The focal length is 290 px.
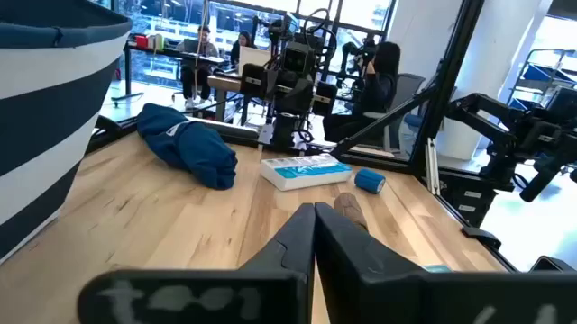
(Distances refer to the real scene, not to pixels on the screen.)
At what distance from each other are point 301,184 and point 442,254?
270 millimetres

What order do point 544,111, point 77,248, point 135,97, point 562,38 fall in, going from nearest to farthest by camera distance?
point 77,248
point 544,111
point 562,38
point 135,97

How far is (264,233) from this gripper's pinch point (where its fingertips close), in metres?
0.326

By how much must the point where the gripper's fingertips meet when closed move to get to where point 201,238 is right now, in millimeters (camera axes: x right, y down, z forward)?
(-128, 78, 275)

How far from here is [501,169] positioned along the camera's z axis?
2.559 ft

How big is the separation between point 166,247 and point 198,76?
10.623 feet

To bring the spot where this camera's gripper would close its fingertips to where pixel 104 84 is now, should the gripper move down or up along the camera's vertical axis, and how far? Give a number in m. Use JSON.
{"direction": "up", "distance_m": 0.096}

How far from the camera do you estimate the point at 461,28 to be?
0.644 metres

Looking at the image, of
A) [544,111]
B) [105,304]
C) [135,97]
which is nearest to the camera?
[105,304]

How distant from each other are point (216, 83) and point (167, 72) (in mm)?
2125

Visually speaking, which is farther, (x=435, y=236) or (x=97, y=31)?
(x=435, y=236)

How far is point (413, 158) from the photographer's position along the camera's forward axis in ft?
2.572

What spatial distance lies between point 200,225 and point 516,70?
3.960 m

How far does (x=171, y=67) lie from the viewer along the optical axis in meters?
3.745

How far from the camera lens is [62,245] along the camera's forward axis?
326 mm

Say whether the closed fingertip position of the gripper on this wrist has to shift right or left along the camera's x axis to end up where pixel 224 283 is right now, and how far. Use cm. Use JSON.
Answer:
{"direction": "left", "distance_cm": 1.8}

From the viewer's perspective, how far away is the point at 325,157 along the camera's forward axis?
70.5 centimetres

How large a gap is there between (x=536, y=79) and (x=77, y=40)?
13.718 feet

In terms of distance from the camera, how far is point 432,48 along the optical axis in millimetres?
3074

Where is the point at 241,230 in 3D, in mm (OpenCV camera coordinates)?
(-71, 94, 416)

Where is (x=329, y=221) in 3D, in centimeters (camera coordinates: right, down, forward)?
(1.1, 1.7, 8.7)

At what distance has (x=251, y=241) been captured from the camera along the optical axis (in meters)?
0.398

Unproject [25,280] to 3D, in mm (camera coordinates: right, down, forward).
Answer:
(-253, 111, 276)

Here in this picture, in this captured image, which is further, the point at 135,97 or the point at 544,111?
the point at 135,97

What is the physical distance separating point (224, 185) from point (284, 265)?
1.565 feet

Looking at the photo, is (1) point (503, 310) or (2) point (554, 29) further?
(2) point (554, 29)

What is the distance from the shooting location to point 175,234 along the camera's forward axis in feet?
1.255
